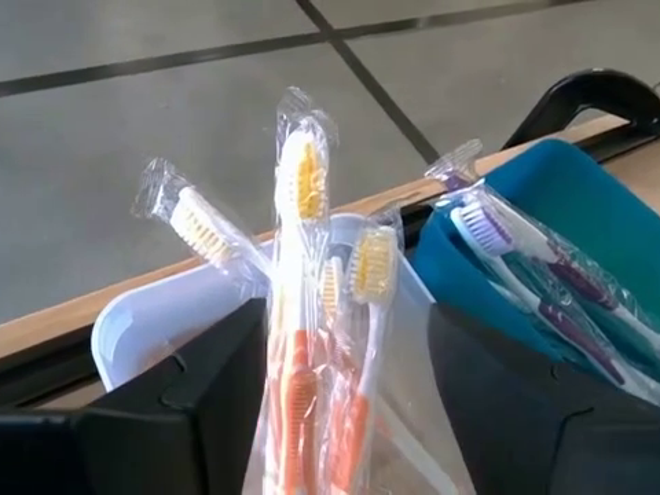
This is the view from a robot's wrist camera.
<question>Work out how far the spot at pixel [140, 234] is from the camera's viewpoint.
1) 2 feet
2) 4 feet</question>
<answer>2) 4 feet</answer>
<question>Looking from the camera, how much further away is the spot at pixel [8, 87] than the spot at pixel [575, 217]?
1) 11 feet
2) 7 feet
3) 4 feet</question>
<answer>3) 4 feet</answer>
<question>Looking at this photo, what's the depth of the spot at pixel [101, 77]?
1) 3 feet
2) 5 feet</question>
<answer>2) 5 feet</answer>
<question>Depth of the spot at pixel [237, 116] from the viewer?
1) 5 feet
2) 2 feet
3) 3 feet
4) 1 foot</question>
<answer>1) 5 feet</answer>
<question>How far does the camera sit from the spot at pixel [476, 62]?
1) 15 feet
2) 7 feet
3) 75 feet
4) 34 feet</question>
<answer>2) 7 feet</answer>
